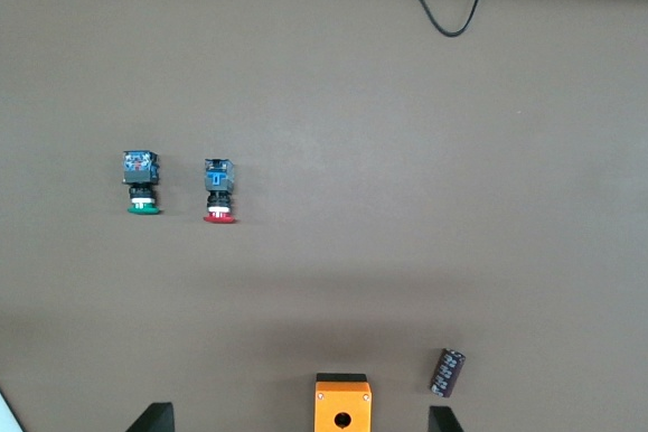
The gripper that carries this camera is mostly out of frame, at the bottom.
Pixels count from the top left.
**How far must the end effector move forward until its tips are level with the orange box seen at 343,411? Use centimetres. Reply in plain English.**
Along the gripper's pointing direction, the orange box seen at 343,411 lies ahead of the fingertips by 37.5 centimetres.

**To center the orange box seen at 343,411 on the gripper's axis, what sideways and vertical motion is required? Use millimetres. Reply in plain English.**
In the gripper's own frame, pointing the fingers straight at the orange box seen at 343,411 calls for a shift of 26 millimetres to the right and 181 millimetres down.

